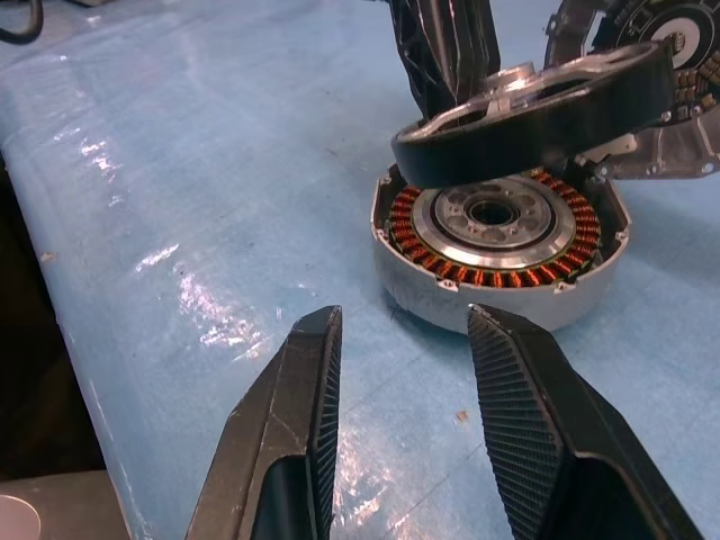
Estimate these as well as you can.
Q: Looking at this photo, would you say the point at column 471, row 271 is nearer to the camera than the point at column 186, row 277?
A) Yes
B) No
A: A)
Q: Give the depth of the point at column 466, row 290 relative to the camera.
A) 24.5 centimetres
B) 7.8 centimetres
C) 13.8 centimetres
A: C)
Q: Guess how far the point at column 694, row 144 is from the lens.
A) 15.1 centimetres
B) 7.4 centimetres
A: A)
Q: Is the point at column 495, row 284 further back in the scene than the point at column 246, row 302?
A) Yes
B) No
A: B)
Q: How far off is the point at column 171, row 371 from whoever took this picture?
A) 29.4 centimetres
B) 17.3 centimetres
A: B)
Q: Let me check the distance from the point at column 171, row 371 to the point at column 246, row 302.
A) 33.0 centimetres
B) 4.1 centimetres
C) 8.2 centimetres
D) 16.5 centimetres
A: B)
Q: need distance the point at column 186, row 277 to the point at column 466, row 290
A) 5.2 centimetres
B) 13.5 centimetres
C) 8.4 centimetres
D) 3.2 centimetres
A: B)
Q: Let me check the distance from the point at column 694, row 144 to the point at column 495, row 284.
A) 16.4 centimetres
B) 4.4 centimetres
C) 8.5 centimetres
D) 2.3 centimetres
A: C)
